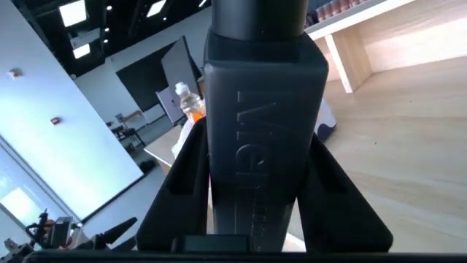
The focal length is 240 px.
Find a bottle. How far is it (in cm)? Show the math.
Location: (192, 105)
Endpoints: (180, 106), (197, 95)
Span in pixels = sqrt((197 - 180)^2 + (106 - 95)^2) = 20 px
Physical span: about 6.4 cm
Depth = focal length * physical span / span in pixels = 240 * 6.4 / 20 = 76.8 cm
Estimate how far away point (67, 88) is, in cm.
359.5
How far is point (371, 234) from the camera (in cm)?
6.7
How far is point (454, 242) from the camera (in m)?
0.223
